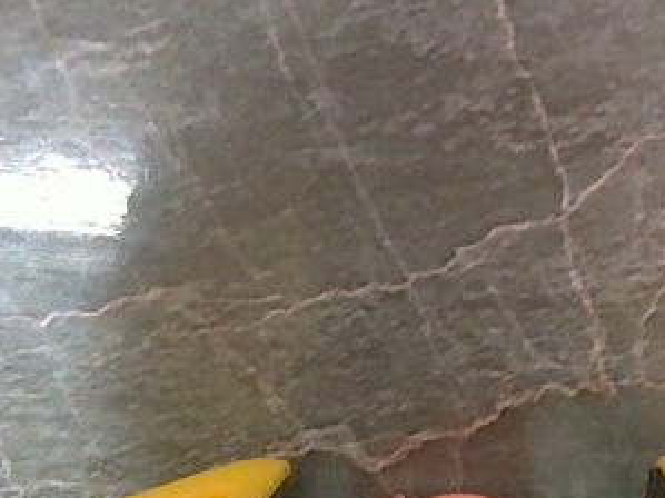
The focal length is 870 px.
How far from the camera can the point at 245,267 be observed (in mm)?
87

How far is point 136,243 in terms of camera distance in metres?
0.087

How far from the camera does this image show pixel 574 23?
0.074 meters

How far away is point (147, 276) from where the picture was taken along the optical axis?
3.49 inches

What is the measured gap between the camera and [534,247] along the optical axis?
0.272ft

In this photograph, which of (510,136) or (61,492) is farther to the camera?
(61,492)

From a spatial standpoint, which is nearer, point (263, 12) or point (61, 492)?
point (263, 12)

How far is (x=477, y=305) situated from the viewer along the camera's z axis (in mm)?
86

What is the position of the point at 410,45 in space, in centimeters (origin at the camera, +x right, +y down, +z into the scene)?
(0.7, -1.8, 7.6)

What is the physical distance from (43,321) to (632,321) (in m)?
0.059

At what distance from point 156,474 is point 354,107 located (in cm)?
4.6

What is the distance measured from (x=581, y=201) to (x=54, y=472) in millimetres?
62

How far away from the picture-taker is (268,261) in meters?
0.087

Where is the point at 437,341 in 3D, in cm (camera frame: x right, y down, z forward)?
(1.1, 0.9, 8.8)

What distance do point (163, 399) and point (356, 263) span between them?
0.025 meters

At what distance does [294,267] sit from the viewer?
0.284 ft

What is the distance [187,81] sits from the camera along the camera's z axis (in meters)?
0.080

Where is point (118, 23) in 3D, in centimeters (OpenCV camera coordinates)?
(-1.8, -2.0, 7.8)

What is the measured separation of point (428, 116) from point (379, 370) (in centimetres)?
2.7
